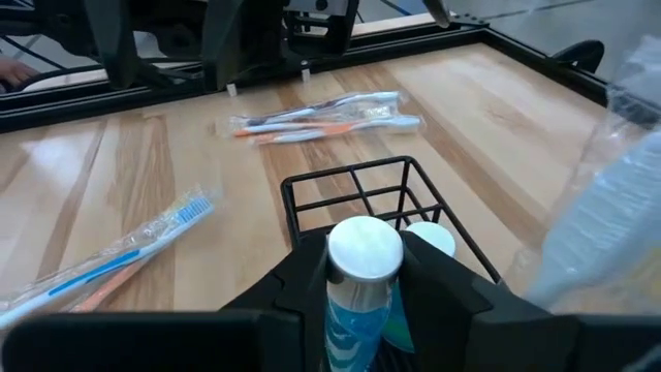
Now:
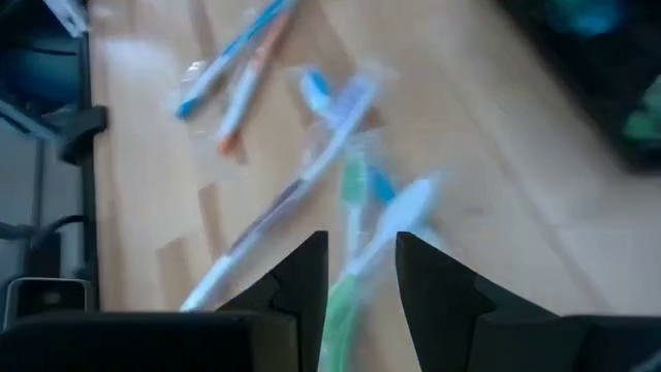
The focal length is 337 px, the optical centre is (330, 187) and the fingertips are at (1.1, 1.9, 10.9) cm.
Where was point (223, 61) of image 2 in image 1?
[45, 299]
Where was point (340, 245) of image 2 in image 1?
out of view
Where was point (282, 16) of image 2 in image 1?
[127, 270]
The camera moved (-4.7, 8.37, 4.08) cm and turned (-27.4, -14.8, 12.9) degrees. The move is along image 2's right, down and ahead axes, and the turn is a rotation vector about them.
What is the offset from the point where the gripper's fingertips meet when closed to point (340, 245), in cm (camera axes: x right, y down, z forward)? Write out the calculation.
Same point in image 1: out of view, so can't triangulate
Estimated depth ≈ 18.4 cm
Right of the camera = (x - centre x) * depth / focal length = (340 - 330) * 18.4 / 337 = 0.5 cm
Down from the camera = (y - centre y) * depth / focal length = (245 - 187) * 18.4 / 337 = 3.2 cm
Offset = (right, down, depth) - fingertips = (0.5, 3.2, 18.4) - (1.1, 1.9, 10.9) = (-0.6, 1.3, 7.5) cm
Between the fingers? no
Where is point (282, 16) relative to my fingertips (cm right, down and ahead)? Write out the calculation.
Same point in image 1: (127, 270)
Lens distortion: small
With the camera's turn undone = (127, 270) rotated by (27.4, 14.8, -12.9) degrees = (238, 135)
Shift in y = 135 - 16 = 119 px
Pixels from centre = 135 - 187 = -52 px
Depth = (focal length * move down - pixels from centre * move ahead) / shift = (337 * 8.37 - (-52) * 4.08) / 119 = (2820.69 - (-212.16)) / 119 = 3032.85 / 119 = 25.5 cm
Right of the camera ≈ -3.6 cm
Down from the camera ≈ -13.1 cm
Offset = (right, down, depth) - fingertips = (-3.6, -13.1, 25.5) - (1.1, 1.9, 10.9) = (-4.7, -15.0, 14.6) cm
Between the fingers? no
